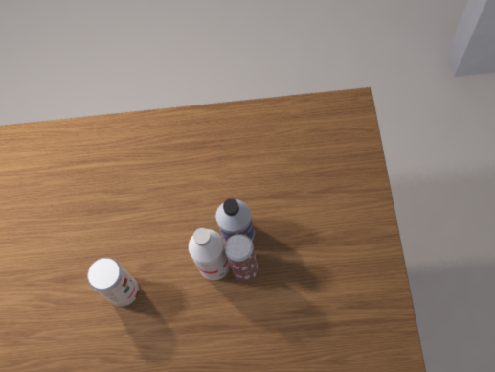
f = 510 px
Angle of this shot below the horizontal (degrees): 62 deg
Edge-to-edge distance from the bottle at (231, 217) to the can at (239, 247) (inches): 0.8 inches
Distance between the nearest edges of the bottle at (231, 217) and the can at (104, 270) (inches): 7.9 inches
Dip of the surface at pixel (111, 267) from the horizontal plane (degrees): 1 deg
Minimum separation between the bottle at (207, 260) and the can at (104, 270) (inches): 5.1 inches
